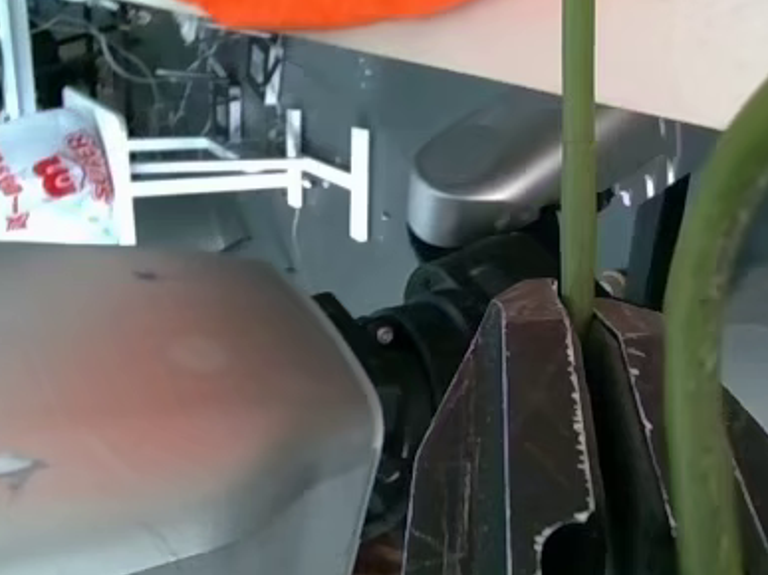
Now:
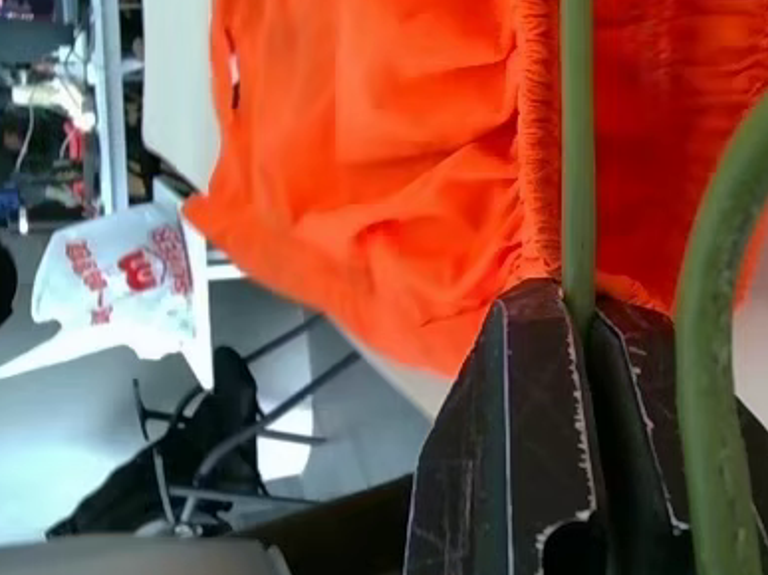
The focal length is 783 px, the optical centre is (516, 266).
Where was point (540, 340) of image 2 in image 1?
on the gripper
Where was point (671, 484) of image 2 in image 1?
on the gripper
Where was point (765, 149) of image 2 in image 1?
on the gripper
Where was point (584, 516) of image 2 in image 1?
on the gripper
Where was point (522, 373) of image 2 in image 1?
on the gripper
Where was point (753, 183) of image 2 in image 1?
on the gripper
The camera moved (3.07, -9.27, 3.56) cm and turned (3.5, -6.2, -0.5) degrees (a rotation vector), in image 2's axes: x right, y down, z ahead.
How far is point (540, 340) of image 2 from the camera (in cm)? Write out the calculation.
Same point in image 1: it moves with the camera, so can't triangulate
Estimated depth ≈ 7.2 cm
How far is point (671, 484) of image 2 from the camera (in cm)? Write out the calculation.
Same point in image 1: it moves with the camera, so can't triangulate
Estimated depth ≈ 5.9 cm
